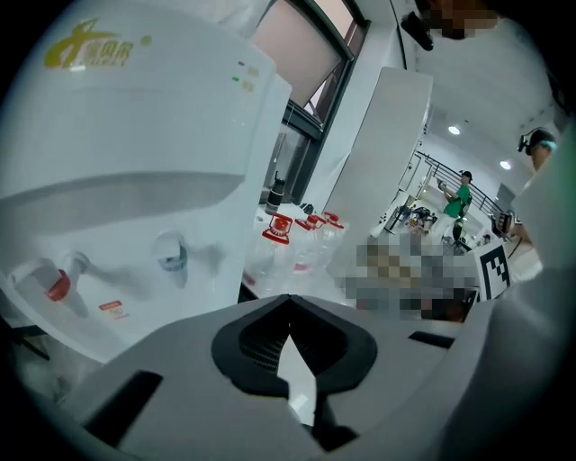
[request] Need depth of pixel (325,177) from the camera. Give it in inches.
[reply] Approximately 43 in.
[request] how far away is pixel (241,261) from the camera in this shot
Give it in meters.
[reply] Roughly 0.19 m.
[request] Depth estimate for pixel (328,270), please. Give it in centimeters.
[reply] About 118 cm from the camera.
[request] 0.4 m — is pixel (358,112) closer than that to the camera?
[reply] No
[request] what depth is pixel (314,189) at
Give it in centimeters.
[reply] Somewhere near 118 cm.
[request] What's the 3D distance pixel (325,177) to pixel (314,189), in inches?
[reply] My estimate is 6 in.
